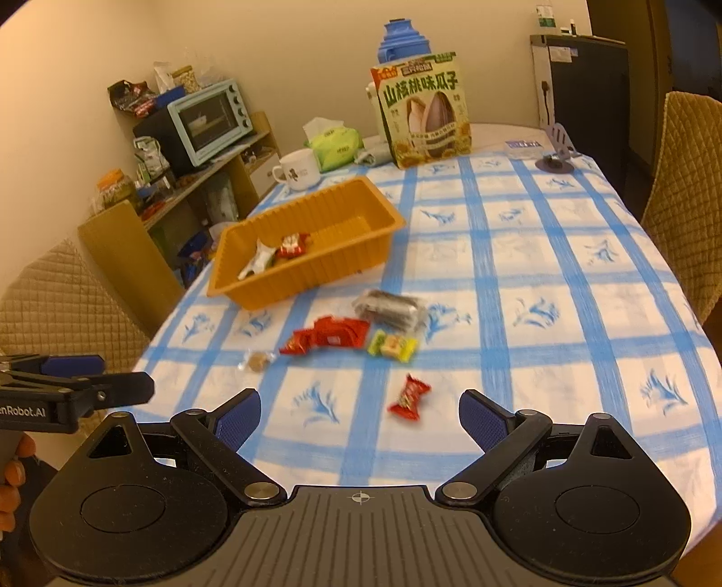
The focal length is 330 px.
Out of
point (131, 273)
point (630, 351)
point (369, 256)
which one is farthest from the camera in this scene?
point (131, 273)

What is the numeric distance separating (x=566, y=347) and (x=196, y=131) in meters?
1.400

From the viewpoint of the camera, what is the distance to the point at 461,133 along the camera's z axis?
65.9cm

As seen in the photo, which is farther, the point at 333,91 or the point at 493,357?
the point at 333,91

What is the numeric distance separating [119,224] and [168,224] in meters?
0.515

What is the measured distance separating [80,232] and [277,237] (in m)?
0.941

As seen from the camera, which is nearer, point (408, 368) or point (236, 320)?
point (408, 368)

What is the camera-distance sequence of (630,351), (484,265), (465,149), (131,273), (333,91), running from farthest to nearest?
1. (333,91)
2. (131,273)
3. (465,149)
4. (484,265)
5. (630,351)

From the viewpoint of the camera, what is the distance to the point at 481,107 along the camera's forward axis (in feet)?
3.690

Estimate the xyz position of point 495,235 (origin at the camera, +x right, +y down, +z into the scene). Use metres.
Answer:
(0.196, -0.110, 0.450)

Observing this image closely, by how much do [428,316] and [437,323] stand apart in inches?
0.56

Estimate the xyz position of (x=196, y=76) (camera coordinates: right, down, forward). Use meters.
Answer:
(-0.692, -1.000, 1.046)

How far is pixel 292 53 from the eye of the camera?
1.115 metres

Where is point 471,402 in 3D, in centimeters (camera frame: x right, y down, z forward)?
(4.0, 3.2, 11.3)

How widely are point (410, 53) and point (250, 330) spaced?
0.685 metres

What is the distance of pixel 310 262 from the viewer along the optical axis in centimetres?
41.9

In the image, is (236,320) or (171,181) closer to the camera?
(236,320)

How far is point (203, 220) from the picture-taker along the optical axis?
4.762 ft

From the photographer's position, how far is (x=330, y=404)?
0.323 m

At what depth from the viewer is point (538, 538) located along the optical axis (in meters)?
0.040

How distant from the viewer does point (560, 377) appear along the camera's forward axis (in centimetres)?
27.4

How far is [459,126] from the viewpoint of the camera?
64.6 centimetres

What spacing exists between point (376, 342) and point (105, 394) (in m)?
0.259
